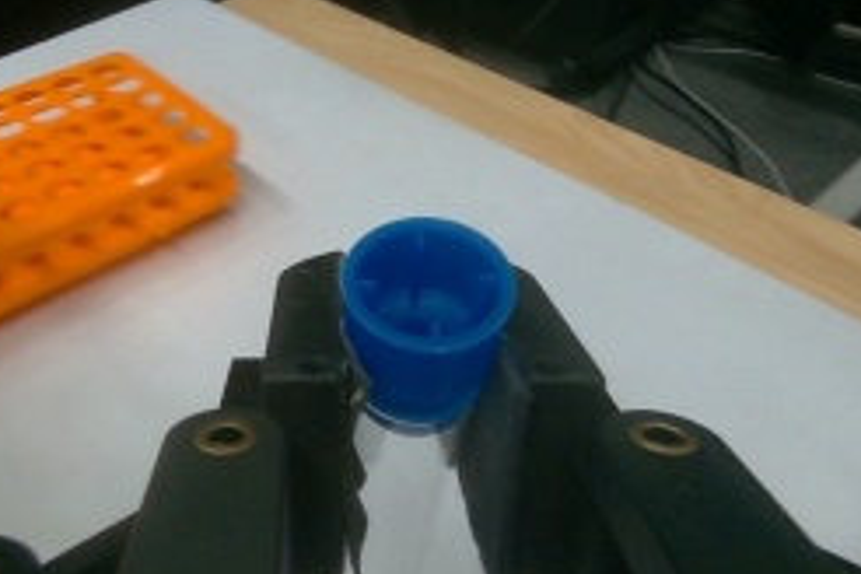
Input: Okay, and how long is the blue-capped test tube at x=425, y=320? Tell me briefly.
Output: 1.0 in.
Input: how wide would u say the blue-capped test tube at x=425, y=320 is
Tell me briefly.
Output: 0.7 in
Input: Checking: how far is the blue-capped test tube at x=425, y=320 from my camera right now? Tell me briefly.
Output: Roughly 3.5 in from the viewpoint.
